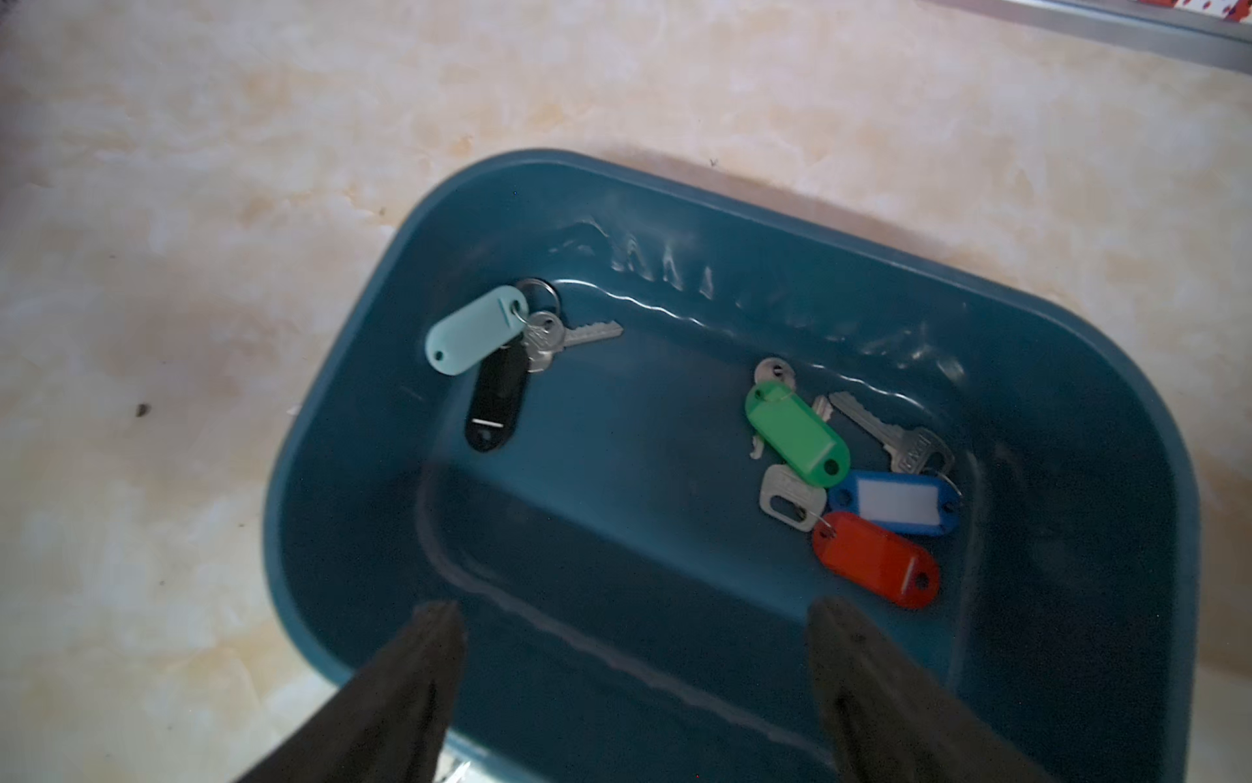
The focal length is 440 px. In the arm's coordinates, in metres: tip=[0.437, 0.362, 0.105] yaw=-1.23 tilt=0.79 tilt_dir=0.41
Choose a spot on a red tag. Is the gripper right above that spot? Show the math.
Red tag: pixel (876, 558)
Where the gripper would land: (645, 595)
Gap right in the image ≈ 0.089 m
Gap up in the image ≈ 0.014 m
Image right, in the arm's axes = (cos(yaw), sin(yaw)) = (cos(-1.23), sin(-1.23)) = (0.334, -0.942)
Image up, in the arm's axes = (-sin(yaw), cos(yaw)) = (0.942, 0.334)
Move = gap right × image right + gap up × image up = 0.089 × (0.334, -0.942) + 0.014 × (0.942, 0.334) = (0.043, -0.079) m
Target = tip + move = (0.437, 0.362) + (0.043, -0.079) = (0.480, 0.283) m
Distance to move = √(0.043² + (-0.079)²) = 0.090 m
Lined up (within 0.02 m)? 0.090 ≥ 0.02, so no
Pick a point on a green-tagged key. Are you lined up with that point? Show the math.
Green-tagged key: pixel (784, 419)
Where the gripper would land: (645, 595)
Gap right in the image ≈ 0.058 m
Gap up in the image ≈ 0.064 m
Image right, in the arm's axes = (cos(yaw), sin(yaw)) = (cos(-1.23), sin(-1.23)) = (0.334, -0.942)
Image up, in the arm's axes = (-sin(yaw), cos(yaw)) = (0.942, 0.334)
Move = gap right × image right + gap up × image up = 0.058 × (0.334, -0.942) + 0.064 × (0.942, 0.334) = (0.080, -0.033) m
Target = tip + move = (0.437, 0.362) + (0.080, -0.033) = (0.517, 0.329) m
Distance to move = √(0.080² + (-0.033)²) = 0.087 m
Lined up (within 0.02 m)? 0.087 ≥ 0.02, so no
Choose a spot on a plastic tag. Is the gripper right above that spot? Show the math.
Plastic tag: pixel (906, 504)
Where the gripper would land: (645, 595)
Gap right in the image ≈ 0.103 m
Gap up in the image ≈ 0.033 m
Image right, in the arm's axes = (cos(yaw), sin(yaw)) = (cos(-1.23), sin(-1.23)) = (0.334, -0.942)
Image up, in the arm's axes = (-sin(yaw), cos(yaw)) = (0.942, 0.334)
Move = gap right × image right + gap up × image up = 0.103 × (0.334, -0.942) + 0.033 × (0.942, 0.334) = (0.065, -0.086) m
Target = tip + move = (0.437, 0.362) + (0.065, -0.086) = (0.502, 0.276) m
Distance to move = √(0.065² + (-0.086)²) = 0.108 m
Lined up (within 0.02 m)? 0.108 ≥ 0.02, so no
